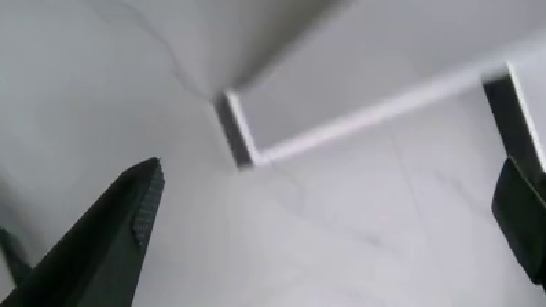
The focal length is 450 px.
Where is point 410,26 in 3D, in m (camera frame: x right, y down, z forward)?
(0.131, -0.120, 0.429)

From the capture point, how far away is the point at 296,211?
1.032 metres

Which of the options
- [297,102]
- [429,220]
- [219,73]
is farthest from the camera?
[429,220]

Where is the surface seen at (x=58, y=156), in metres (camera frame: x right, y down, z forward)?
(-0.397, 0.006, 0.854)

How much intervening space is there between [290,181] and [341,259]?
0.757ft

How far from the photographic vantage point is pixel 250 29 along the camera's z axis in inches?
41.04

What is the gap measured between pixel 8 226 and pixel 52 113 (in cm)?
21.8

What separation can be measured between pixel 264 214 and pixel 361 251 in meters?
0.273

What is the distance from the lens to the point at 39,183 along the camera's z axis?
2.747 feet

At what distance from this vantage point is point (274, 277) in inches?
39.08

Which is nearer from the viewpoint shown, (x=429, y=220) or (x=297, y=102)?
(x=297, y=102)

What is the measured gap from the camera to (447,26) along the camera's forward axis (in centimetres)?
39.1

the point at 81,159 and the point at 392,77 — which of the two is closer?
the point at 392,77

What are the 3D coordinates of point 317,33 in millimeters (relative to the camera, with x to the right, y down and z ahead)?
(55, -148, 566)

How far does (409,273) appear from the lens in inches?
44.90

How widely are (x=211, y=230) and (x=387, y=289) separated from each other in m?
0.486

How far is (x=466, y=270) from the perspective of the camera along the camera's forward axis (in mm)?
1225

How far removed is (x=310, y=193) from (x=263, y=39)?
371 mm

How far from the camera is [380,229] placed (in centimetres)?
112.1

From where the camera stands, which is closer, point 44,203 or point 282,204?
point 44,203

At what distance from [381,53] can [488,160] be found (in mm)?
995

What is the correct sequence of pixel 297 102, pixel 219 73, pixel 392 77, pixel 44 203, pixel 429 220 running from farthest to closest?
pixel 429 220 → pixel 219 73 → pixel 44 203 → pixel 297 102 → pixel 392 77

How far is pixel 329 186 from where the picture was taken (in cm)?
107.5
